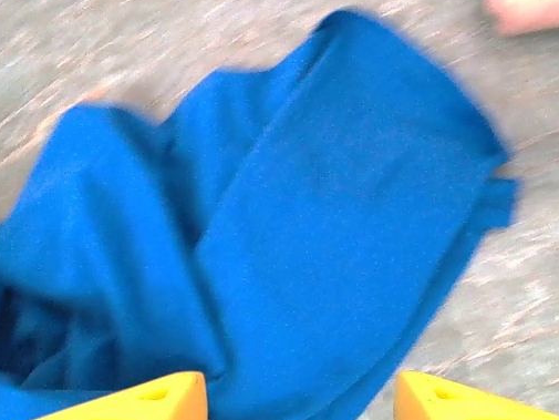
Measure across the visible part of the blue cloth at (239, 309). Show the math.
Actual size: about 26.9 cm
Opposite edges: (45, 145), (360, 412)
Size in pixels = sqrt((360 - 45)^2 + (412 - 145)^2) = 413 px
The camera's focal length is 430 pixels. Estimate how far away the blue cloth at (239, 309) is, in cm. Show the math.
Depth = focal length * actual size / size in pixels = 430 * 26.9 / 413 = 28.0 cm
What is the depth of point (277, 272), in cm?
26.4
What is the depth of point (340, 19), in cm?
29.2
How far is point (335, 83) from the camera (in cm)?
28.5
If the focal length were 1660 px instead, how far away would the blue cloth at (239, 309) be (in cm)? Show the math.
Depth = focal length * actual size / size in pixels = 1660 * 26.9 / 413 = 108.1 cm
